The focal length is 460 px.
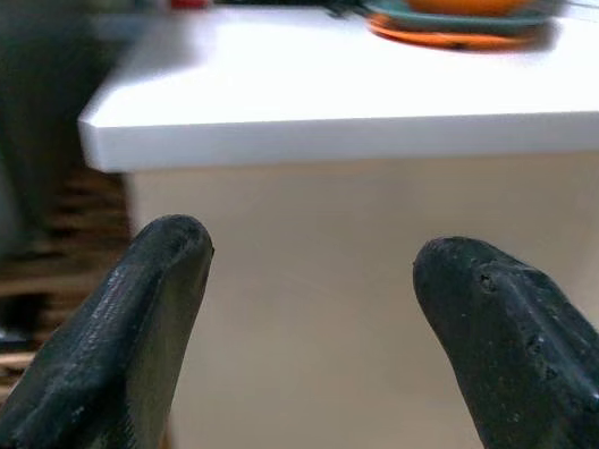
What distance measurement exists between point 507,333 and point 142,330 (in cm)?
5.3

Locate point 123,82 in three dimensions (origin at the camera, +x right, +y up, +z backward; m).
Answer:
(-0.159, 0.128, -0.401)

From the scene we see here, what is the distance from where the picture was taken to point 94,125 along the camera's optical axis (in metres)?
0.312

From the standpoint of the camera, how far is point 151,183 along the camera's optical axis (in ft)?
1.137

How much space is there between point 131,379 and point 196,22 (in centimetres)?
77.0

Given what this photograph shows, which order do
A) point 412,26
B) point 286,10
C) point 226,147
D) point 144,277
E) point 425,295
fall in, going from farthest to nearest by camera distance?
point 286,10 → point 412,26 → point 226,147 → point 425,295 → point 144,277

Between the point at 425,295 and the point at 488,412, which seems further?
the point at 425,295

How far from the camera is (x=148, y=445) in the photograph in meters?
0.065

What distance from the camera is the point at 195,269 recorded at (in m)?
0.092

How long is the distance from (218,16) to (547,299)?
2.691 ft

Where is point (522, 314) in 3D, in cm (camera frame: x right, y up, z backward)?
(3.2, -1.3, -6.8)

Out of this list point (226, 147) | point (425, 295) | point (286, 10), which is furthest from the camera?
point (286, 10)

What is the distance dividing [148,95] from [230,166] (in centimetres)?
9.9

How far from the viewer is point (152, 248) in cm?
8.0

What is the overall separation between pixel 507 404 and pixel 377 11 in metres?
0.612

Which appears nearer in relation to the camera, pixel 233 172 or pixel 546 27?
pixel 233 172

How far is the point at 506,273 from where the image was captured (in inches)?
2.97

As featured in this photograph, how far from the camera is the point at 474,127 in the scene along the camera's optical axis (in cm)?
36.3

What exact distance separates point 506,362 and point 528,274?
1.4 centimetres

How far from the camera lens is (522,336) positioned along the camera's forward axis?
0.218 ft

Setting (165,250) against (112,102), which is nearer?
(165,250)

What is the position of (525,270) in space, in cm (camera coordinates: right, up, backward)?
(3.7, -0.7, -7.6)

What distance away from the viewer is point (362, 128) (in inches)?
13.65
